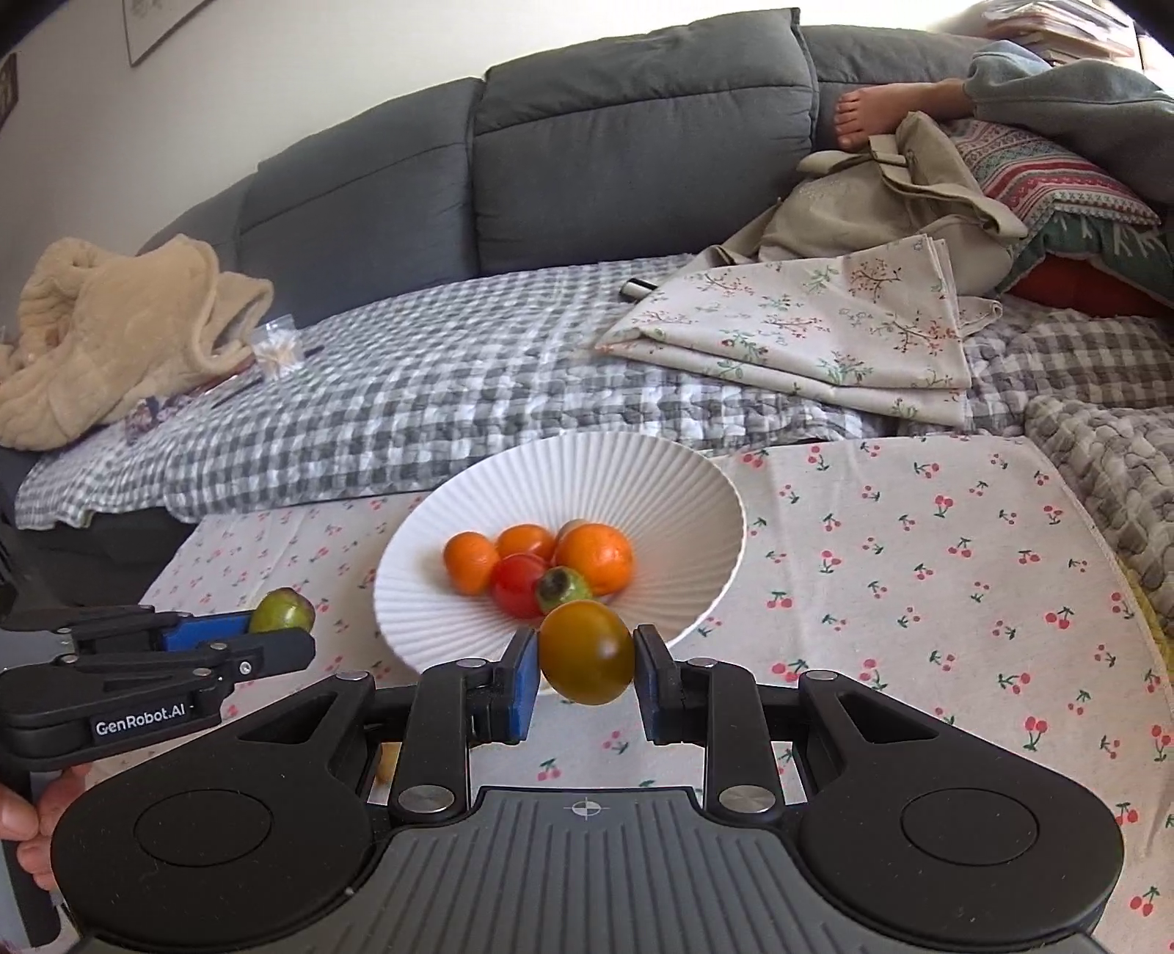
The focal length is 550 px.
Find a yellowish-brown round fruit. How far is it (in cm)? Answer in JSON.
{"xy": [585, 643], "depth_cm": 13.0}
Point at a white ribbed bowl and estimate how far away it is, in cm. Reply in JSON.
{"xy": [682, 518], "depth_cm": 32.4}
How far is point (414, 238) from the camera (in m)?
0.867
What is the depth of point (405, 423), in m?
0.465
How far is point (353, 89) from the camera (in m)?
0.909
